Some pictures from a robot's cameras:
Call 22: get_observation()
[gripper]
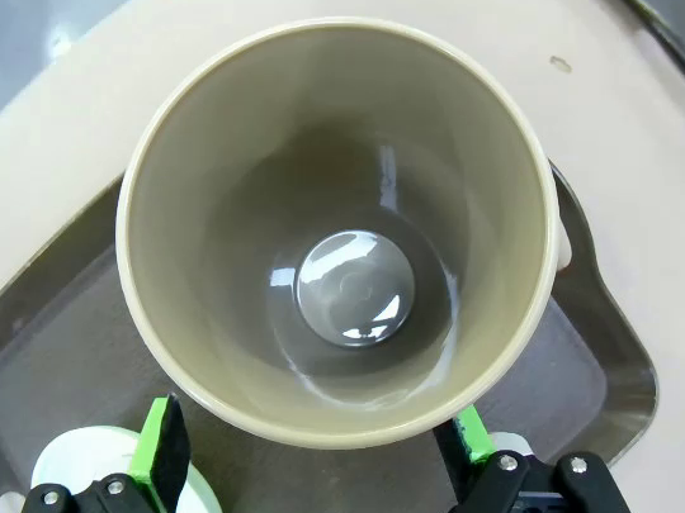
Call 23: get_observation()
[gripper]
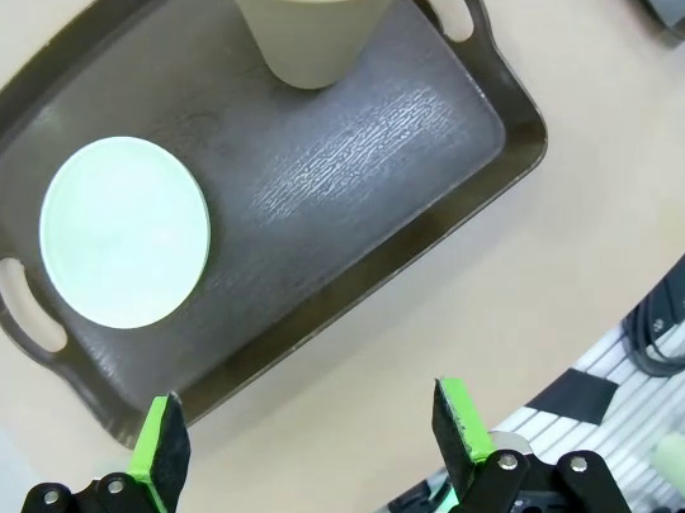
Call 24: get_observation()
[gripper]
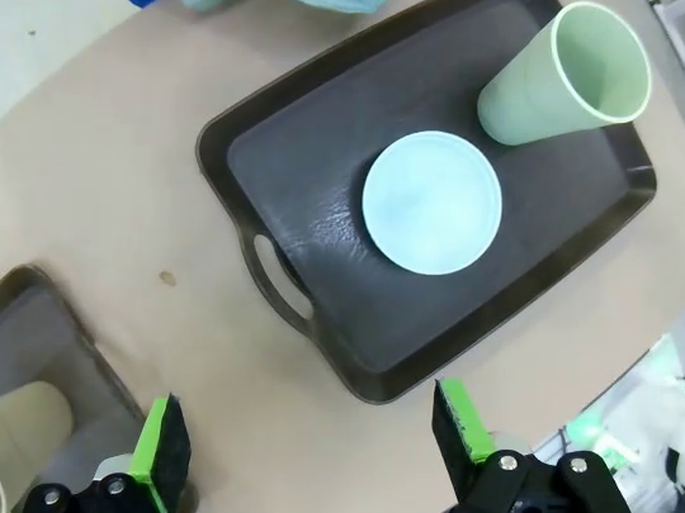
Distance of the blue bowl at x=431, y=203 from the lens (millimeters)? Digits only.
354
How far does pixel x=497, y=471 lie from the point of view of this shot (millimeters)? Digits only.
92
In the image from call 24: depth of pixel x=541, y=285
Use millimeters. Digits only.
402
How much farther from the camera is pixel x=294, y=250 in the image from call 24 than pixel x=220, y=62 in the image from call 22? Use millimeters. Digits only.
308
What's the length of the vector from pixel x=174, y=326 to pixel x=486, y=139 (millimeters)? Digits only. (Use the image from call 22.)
81
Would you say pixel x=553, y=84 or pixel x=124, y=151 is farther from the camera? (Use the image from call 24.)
pixel x=124, y=151
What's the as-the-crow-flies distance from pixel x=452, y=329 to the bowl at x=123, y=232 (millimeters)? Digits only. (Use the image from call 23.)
244
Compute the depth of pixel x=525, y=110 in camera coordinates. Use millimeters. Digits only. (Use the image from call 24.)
318
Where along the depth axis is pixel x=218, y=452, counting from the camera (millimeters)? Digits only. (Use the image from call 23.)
330
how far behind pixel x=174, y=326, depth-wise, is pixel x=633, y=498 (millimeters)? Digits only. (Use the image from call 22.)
123
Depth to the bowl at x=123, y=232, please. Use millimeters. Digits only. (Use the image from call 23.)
287
